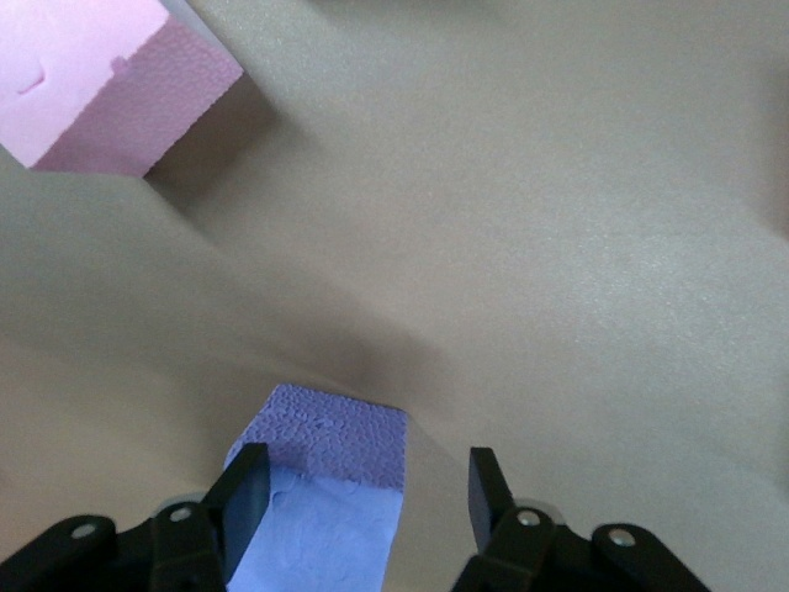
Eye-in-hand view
**Question:** In the left-right direction, how far is the purple block from the fingers?
**Answer:** left: 0.5 inches

**Question:** Next target the pink cube at column 106, row 82: what gripper-frame move gets the fingertips there?
a. left: 2.6 inches, down: 4.9 inches, back: 1.1 inches
b. right: 2.6 inches, down: 4.9 inches, back: 1.1 inches
c. right: 2.6 inches, up: 4.9 inches, back: 1.1 inches
d. left: 2.6 inches, up: 4.9 inches, back: 1.1 inches
**Answer:** d

**Question:** Give me the fingertip distance to the purple cube at column 327, row 463.
a. 1.1 inches
b. 0.7 inches
**Answer:** b

